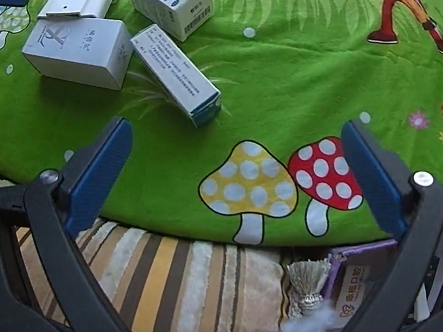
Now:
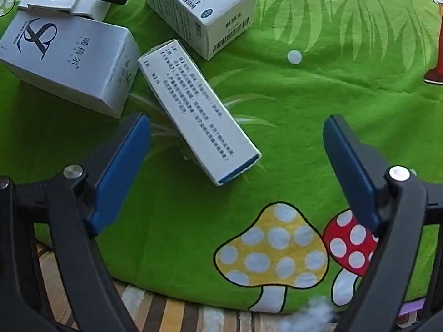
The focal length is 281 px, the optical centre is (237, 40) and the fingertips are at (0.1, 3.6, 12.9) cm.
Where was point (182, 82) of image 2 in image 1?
[161, 50]
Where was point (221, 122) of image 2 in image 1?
[190, 72]
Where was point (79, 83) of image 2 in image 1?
[90, 59]
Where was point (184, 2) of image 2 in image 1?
out of view
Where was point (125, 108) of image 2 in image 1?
[124, 81]
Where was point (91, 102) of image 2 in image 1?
[99, 75]
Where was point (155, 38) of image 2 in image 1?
[142, 27]
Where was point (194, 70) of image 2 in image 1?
[169, 41]
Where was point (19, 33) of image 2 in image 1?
[41, 34]
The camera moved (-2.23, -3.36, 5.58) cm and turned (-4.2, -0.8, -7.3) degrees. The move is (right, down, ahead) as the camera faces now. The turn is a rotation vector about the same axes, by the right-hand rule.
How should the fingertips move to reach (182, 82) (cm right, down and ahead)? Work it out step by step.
Match in image 1: (161, 50)
Lens distortion: small
With the camera's turn undone = (161, 50) rotated by (4.2, 0.8, 7.3) degrees = (166, 20)
Disparity in y = 20 − 82 = -62 px
Pixels from centre = 20 − 40 = -20 px
Depth = (focal length × move down − pixels from centre × move ahead) / disparity = (281 × (-3.36) − (-20) × 5.58) / (-62) = (-944.16 − (-111.6)) / (-62) = -832.56 / (-62) = 13.4 cm
Right of the camera = (x − centre x) × depth / focal length = (182 − 237) × 13.4 / 281 = -2.6 cm
Down from the camera = (y − centre y) × depth / focal length = (82 − 40) × 13.4 / 281 = 2.0 cm
Offset = (right, down, depth) − fingertips = (-2.6, 2.0, 13.4) − (0.1, 3.6, 12.9) = (-2.7, -1.6, 0.5) cm
Would closing now pinch that exact spot? maybe
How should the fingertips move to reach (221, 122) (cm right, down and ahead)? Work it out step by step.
Match in image 1: (190, 72)
Lens distortion: small
With the camera's turn undone = (190, 72) rotated by (4.2, 0.8, 7.3) degrees = (192, 45)
Disparity in y = 45 − 122 = -77 px
Pixels from centre = 45 − 40 = 5 px
Depth = (focal length × move down − pixels from centre × move ahead) / disparity = (281 × (-3.36) − 5 × 5.58) / (-77) = (-944.16 − 27.9) / (-77) = -972.06 / (-77) = 12.6 cm
Right of the camera = (x − centre x) × depth / focal length = (221 − 237) × 12.6 / 281 = -0.7 cm
Down from the camera = (y − centre y) × depth / focal length = (122 − 40) × 12.6 / 281 = 3.7 cm
Offset = (right, down, depth) − fingertips = (-0.7, 3.7, 12.6) − (0.1, 3.6, 12.9) = (-0.8, 0.1, -0.3) cm
Would closing now pinch that exact spot? yes
